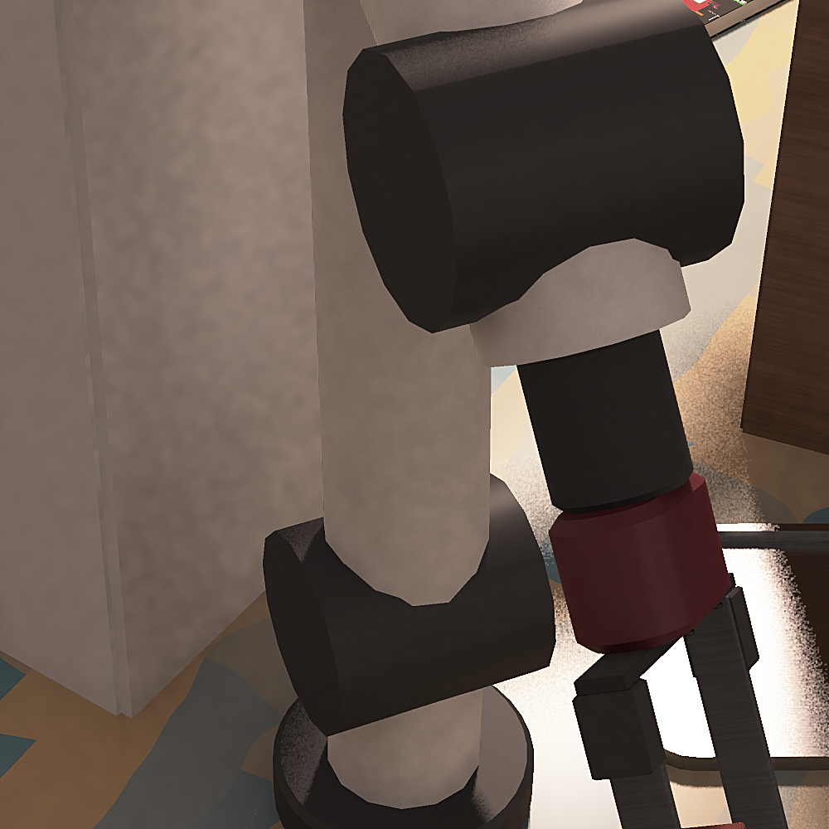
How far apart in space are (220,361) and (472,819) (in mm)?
274

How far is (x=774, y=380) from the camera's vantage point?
1585mm

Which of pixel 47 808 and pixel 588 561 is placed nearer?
pixel 588 561

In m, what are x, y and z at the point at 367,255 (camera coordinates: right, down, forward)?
(-0.020, -0.069, 1.122)

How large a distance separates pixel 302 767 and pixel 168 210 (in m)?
0.313

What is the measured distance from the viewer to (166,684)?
1453 millimetres

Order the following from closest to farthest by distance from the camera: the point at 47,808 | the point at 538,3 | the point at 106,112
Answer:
the point at 538,3 < the point at 106,112 < the point at 47,808

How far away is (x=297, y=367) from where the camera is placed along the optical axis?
1434 millimetres

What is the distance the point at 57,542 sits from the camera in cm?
137.1

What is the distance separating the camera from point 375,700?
125.5cm

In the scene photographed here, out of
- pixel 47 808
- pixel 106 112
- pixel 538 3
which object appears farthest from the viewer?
pixel 47 808

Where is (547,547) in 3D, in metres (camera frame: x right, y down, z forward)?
(0.080, 0.080, 1.542)

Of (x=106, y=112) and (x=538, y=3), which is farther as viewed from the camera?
(x=106, y=112)

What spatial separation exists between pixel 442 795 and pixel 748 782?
332 millimetres

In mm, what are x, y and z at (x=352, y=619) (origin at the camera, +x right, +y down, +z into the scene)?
(-30, 99, 1238)

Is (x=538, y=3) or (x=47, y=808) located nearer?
(x=538, y=3)

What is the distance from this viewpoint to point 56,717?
143.5cm

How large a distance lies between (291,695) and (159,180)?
1.143 feet

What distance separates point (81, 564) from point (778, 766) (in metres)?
0.396

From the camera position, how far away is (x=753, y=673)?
4.806 ft

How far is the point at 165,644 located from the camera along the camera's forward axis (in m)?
1.433

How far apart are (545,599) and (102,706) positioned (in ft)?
0.992

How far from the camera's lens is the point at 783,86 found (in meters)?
1.906
